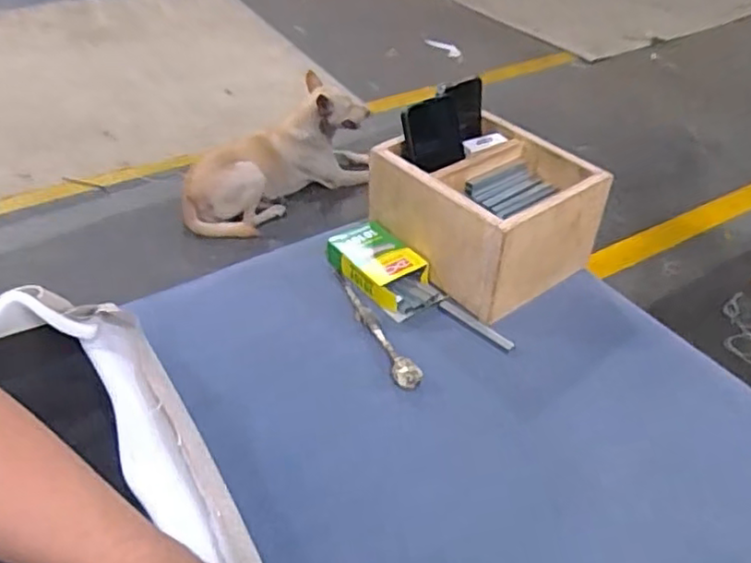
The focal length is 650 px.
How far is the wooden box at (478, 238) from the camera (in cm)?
81.0
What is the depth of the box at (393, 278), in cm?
78.9
